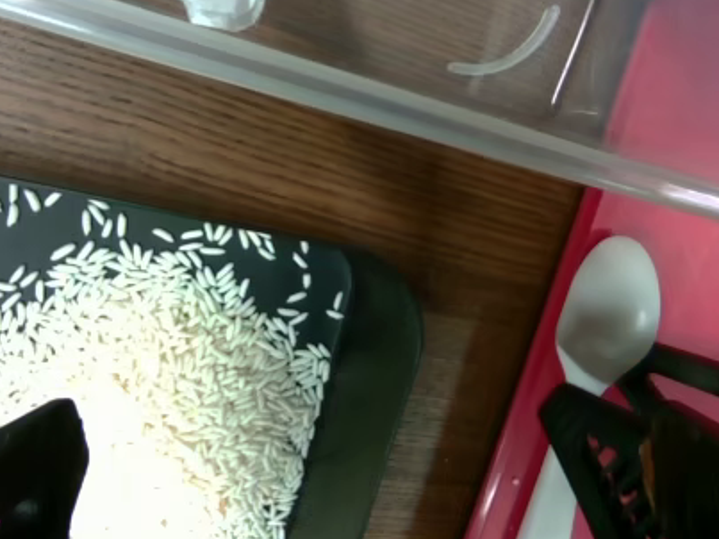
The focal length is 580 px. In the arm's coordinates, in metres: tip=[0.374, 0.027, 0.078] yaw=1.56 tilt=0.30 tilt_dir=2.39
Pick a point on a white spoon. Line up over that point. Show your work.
White spoon: pixel (609, 318)
Going straight down, the gripper lands at: (309, 270)
Gap right in the picture ≈ 0.102 m
Gap up in the picture ≈ -0.021 m
Picture right, in the arm's axes = (cos(yaw), sin(yaw)) = (cos(1.56), sin(1.56)) = (0.011, 1.000)
Picture up, in the arm's axes = (-sin(yaw), cos(yaw)) = (-1.000, 0.011)
Move = gap right × picture right + gap up × picture up = 0.102 × (0.011, 1.000) + (-0.021) × (-1.000, 0.011) = (0.022, 0.102) m
Goal = tip + move = (0.374, 0.027) + (0.022, 0.102) = (0.396, 0.129) m
Distance to move = √(0.022² + 0.102²) = 0.104 m
Already lined up (within 0.02 m)? 0.104 ≥ 0.02, so no
